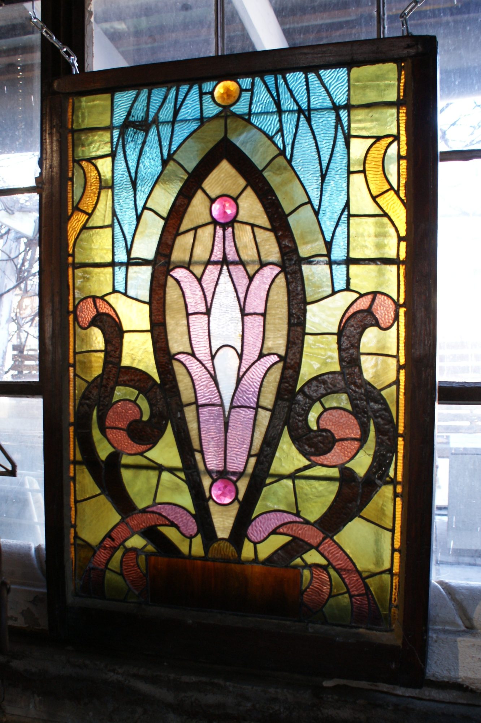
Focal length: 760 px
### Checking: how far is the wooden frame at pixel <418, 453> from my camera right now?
114.7 cm

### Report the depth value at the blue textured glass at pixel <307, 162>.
117.2 cm

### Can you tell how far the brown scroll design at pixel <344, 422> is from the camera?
117.4 cm

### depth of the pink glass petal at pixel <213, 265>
120.8 cm

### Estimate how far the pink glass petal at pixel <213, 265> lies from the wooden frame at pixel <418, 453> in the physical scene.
43.0 cm

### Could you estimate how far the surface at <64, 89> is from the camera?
124.0 cm

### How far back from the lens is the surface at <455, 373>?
123.3 cm

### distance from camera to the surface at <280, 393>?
119.1 cm

